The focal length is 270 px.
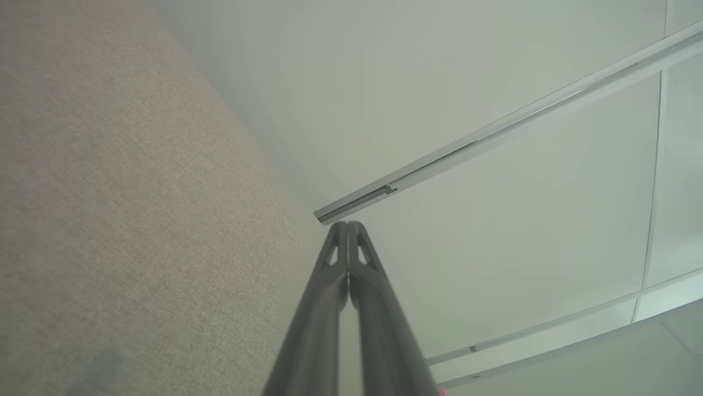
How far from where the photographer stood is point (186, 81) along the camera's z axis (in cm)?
30.4

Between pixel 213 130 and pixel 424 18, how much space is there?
0.438 m

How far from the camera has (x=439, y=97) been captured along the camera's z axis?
1.859ft

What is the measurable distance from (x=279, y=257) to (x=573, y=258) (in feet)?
3.101

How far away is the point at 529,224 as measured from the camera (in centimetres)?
75.6

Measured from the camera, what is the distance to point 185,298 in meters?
0.183

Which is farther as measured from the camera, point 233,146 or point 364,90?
point 364,90

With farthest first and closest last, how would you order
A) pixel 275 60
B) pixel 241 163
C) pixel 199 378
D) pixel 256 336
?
pixel 275 60
pixel 241 163
pixel 256 336
pixel 199 378

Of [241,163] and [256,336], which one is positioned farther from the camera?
[241,163]

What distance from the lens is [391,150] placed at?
0.628m

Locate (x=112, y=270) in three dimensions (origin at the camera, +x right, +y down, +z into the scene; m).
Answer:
(-0.139, 0.036, 0.151)

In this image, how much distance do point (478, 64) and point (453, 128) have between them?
0.134 m

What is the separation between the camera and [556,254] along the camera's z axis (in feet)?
2.670

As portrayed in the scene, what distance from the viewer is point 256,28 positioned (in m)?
0.496

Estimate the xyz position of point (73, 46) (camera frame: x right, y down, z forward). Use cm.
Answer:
(-21.0, -12.2, 18.8)

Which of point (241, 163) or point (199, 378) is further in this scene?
point (241, 163)

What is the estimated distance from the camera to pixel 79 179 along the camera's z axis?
15.5 centimetres

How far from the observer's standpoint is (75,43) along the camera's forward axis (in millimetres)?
191

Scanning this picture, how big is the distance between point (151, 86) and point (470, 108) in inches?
22.38

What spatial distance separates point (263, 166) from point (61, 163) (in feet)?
0.766

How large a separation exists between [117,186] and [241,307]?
126mm

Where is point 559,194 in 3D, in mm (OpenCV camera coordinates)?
(557, -38, 709)

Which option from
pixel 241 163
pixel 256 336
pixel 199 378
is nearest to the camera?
pixel 199 378
